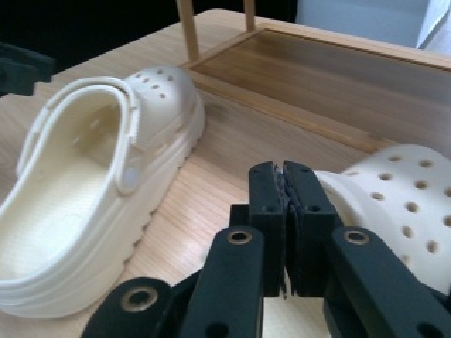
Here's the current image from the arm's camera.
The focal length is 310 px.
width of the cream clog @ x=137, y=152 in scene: 11 cm
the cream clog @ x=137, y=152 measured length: 24 cm
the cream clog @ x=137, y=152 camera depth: 24 cm
